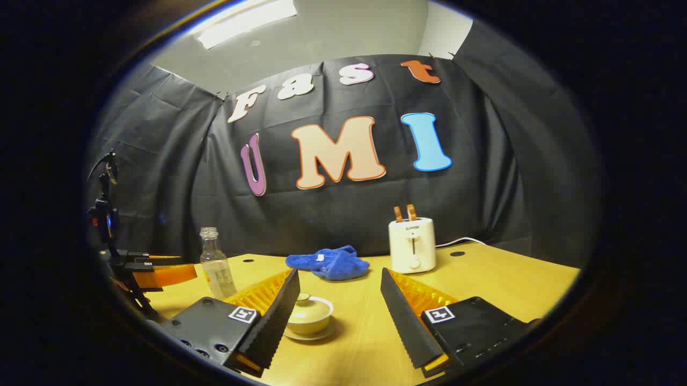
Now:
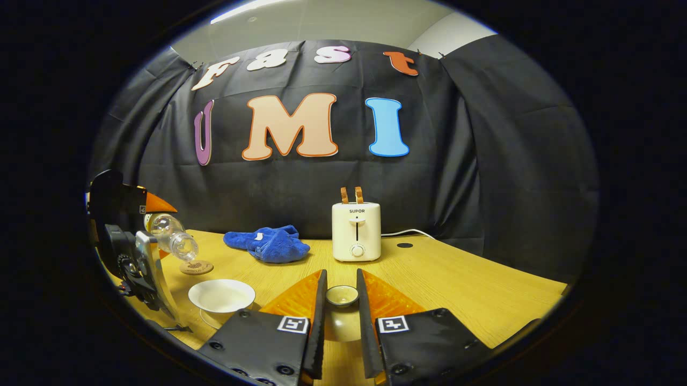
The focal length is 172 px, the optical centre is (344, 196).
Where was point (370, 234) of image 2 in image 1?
[425, 247]
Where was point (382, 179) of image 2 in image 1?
[430, 193]
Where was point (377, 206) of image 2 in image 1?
[430, 221]
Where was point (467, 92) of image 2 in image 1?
[489, 90]
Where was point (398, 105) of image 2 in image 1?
[432, 117]
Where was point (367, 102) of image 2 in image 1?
[403, 119]
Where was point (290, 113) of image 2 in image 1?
[334, 141]
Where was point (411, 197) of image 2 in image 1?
[461, 206]
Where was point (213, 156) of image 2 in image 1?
[268, 187]
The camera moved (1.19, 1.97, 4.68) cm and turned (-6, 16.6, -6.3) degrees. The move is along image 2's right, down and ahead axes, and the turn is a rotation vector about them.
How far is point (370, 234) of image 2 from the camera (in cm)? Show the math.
Match in image 1: (425, 247)
Lens distortion: too large to triangulate
Depth by eye ≈ 42.3 cm
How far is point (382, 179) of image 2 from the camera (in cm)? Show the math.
Match in image 1: (430, 193)
Lens distortion: too large to triangulate
Depth by eye ≈ 67.2 cm
